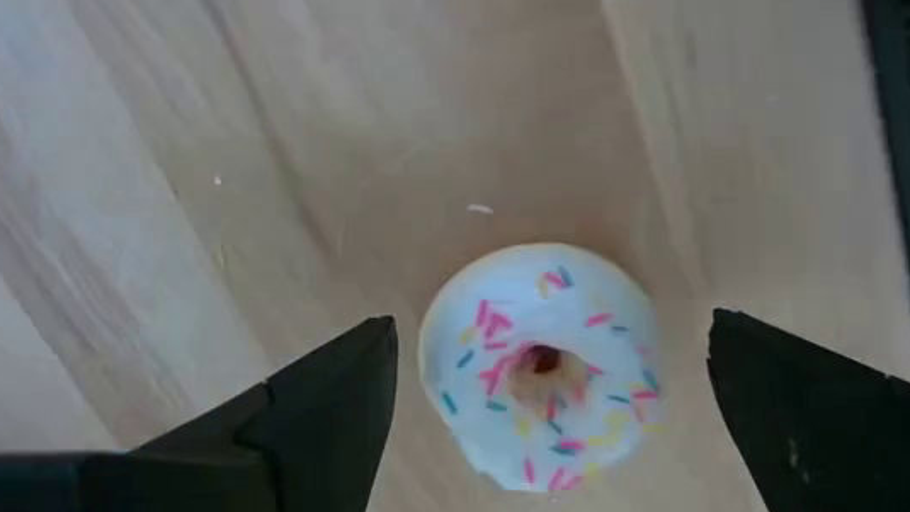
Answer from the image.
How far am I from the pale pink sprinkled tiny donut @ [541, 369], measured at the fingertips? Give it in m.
0.01
